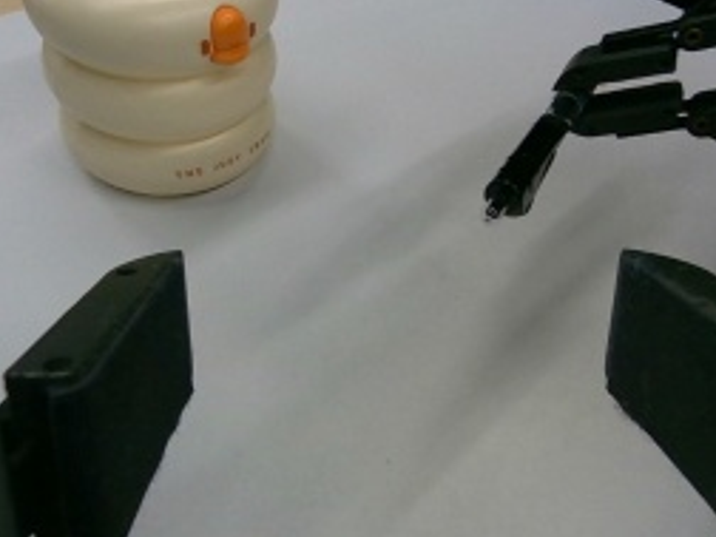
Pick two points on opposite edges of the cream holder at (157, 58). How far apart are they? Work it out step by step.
Real size ≈ 9.4 cm
Edge pixels: (44, 51), (274, 51)
Size in the image = 274 - 44 = 230 px
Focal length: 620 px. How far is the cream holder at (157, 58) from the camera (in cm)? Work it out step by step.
Depth = focal length · real size / size in the image = 620 · 9.4 / 230 = 25.3 cm
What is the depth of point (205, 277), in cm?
26.6
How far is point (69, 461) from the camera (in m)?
0.07
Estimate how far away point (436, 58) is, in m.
0.41
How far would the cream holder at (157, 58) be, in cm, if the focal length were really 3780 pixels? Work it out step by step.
Depth = focal length · real size / size in the image = 3780 · 9.4 / 230 = 154.5 cm
